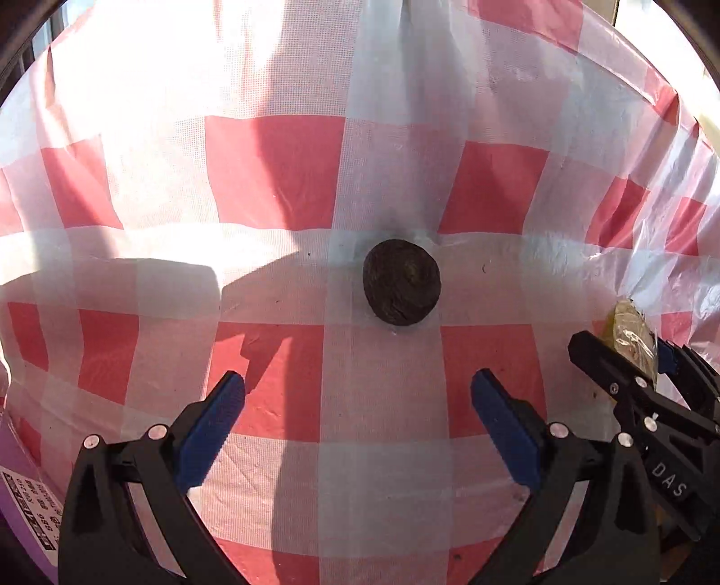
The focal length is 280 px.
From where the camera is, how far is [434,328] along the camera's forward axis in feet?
0.43

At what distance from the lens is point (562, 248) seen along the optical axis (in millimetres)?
142

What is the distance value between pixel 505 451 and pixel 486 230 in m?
0.11

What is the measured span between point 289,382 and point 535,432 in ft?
0.33

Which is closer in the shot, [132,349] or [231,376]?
[231,376]

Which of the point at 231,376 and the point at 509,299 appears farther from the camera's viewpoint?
the point at 509,299

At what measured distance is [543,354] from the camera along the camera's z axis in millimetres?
125

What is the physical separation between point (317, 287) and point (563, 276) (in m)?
0.15

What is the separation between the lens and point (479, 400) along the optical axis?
0.10 metres

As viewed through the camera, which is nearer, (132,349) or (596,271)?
(132,349)

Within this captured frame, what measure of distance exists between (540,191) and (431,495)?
157 mm

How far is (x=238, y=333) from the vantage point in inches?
5.06

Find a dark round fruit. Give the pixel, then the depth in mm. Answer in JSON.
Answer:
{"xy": [400, 281], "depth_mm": 115}

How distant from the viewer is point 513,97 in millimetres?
77

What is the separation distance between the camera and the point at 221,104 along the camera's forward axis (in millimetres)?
72

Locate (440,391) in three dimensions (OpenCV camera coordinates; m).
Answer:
(0.037, 0.043, 0.117)

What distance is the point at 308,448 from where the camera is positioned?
104mm

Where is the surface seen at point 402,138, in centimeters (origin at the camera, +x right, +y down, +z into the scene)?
(1.7, -6.1, 9.4)
